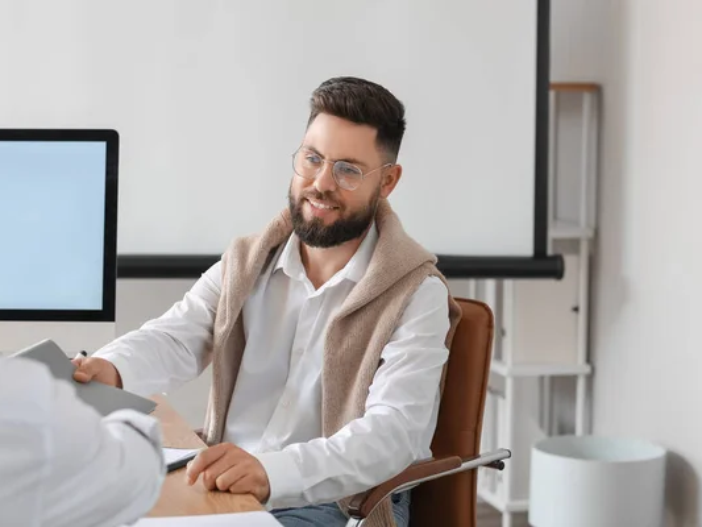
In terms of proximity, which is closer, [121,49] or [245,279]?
[245,279]

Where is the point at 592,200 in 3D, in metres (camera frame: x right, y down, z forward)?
(0.72, -0.19, 3.59)

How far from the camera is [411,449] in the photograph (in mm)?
1843

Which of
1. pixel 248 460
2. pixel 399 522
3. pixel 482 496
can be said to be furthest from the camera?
pixel 482 496

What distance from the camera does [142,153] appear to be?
10.8 feet

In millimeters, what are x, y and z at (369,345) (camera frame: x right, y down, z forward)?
(31, 136, 1971)

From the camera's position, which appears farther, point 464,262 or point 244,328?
point 464,262

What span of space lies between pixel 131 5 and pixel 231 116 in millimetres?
406

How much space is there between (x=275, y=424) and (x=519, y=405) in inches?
76.7

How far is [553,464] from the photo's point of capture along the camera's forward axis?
9.90ft

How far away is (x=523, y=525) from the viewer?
3656 mm

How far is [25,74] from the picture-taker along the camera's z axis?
3.24 meters

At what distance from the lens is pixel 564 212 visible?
3706 millimetres

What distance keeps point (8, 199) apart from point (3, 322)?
22 cm

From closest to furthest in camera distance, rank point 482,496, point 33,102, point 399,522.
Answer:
point 399,522
point 33,102
point 482,496

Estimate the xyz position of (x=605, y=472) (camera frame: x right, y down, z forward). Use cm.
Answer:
(63, 52, 296)

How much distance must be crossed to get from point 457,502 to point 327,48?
1.65 m

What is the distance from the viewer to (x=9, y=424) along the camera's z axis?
0.88m

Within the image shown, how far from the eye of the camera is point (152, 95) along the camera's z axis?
3288 millimetres

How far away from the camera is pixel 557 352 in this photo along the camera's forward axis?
359 cm

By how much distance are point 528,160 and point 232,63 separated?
886 millimetres

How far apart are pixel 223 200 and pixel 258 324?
1.23 m
